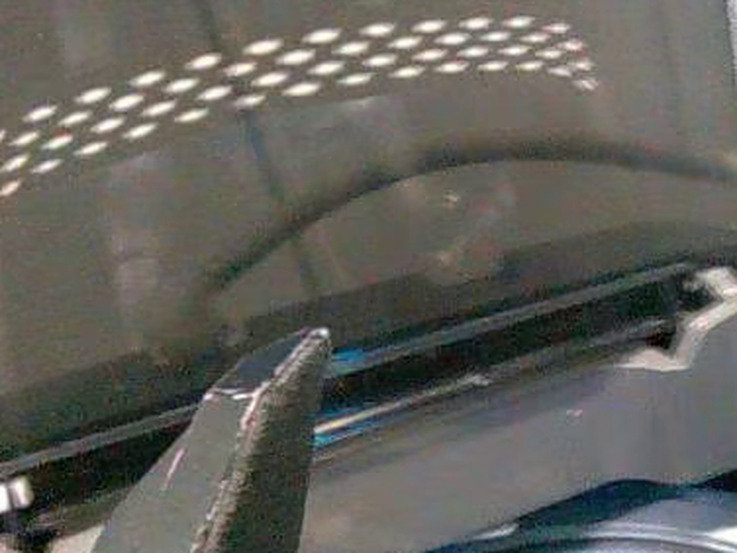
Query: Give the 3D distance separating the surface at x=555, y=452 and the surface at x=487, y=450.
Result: approximately 0.036 m
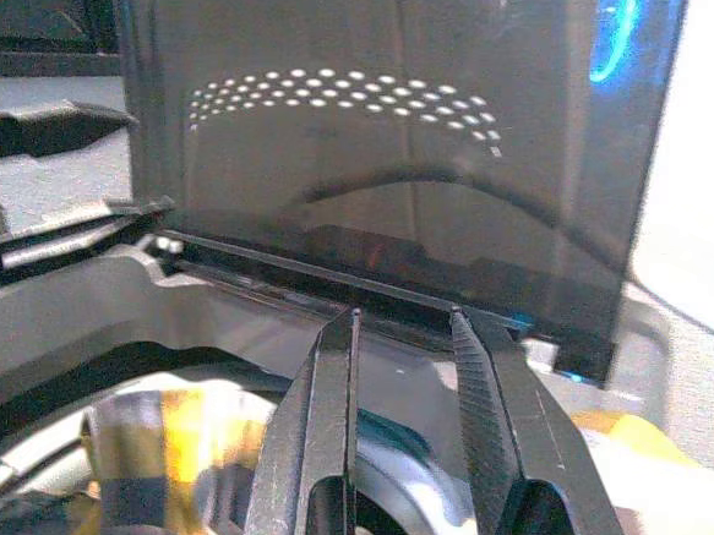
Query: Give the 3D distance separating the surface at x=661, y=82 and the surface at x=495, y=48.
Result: approximately 0.081 m
